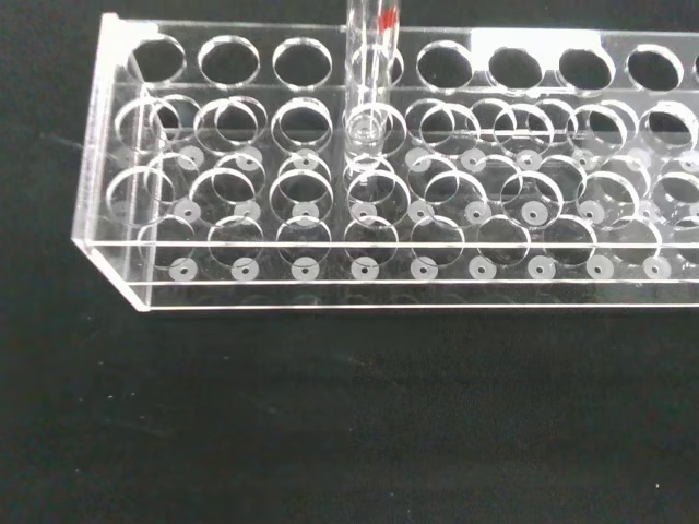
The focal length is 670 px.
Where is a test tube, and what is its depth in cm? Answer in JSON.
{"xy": [372, 19], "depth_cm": 19.0}
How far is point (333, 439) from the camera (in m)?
0.247
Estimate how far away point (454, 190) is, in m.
0.233
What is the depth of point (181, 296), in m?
0.259
